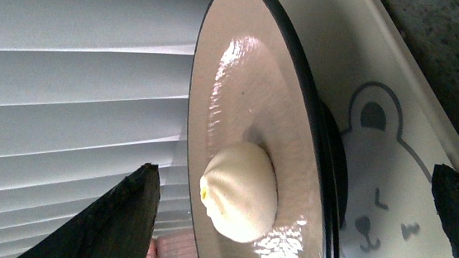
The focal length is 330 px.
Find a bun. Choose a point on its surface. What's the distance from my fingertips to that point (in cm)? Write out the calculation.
Where the fingertips would meet: at (286, 173), depth ~ 10.0 cm
Bun: at (241, 191), depth ~ 18.0 cm
Ahead = object depth - fingertip depth = 18.0 - 10.0 = 8.0 cm
Right of the fingertips ~ -1.9 cm
Down from the fingertips ~ 2.8 cm
Straight-line distance = sqrt(ahead**2 + right**2 + down**2) = sqrt(8.0**2 + (-1.9)**2 + 2.8**2) = 8.7 cm
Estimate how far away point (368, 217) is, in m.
0.152
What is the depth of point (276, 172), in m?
0.190
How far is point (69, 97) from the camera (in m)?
0.456
